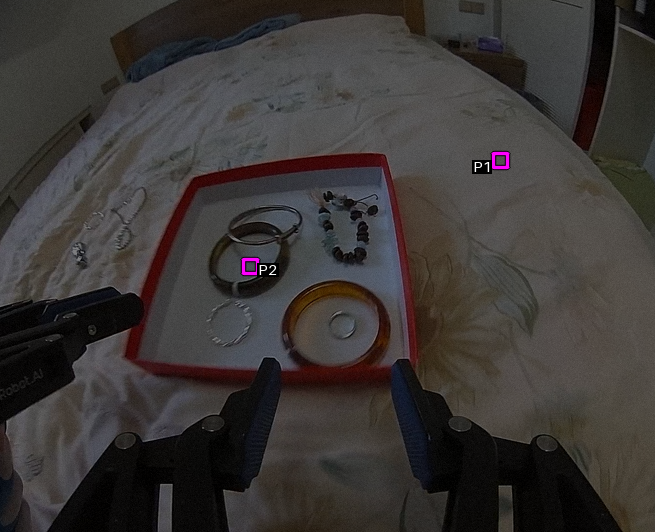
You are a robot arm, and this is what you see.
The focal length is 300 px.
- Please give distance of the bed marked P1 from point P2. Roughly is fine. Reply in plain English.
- That's roughly 281 millimetres.
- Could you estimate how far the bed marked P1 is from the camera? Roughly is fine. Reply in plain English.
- 279 millimetres from the camera.
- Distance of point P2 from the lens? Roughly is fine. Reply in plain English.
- It's about 259 millimetres away.
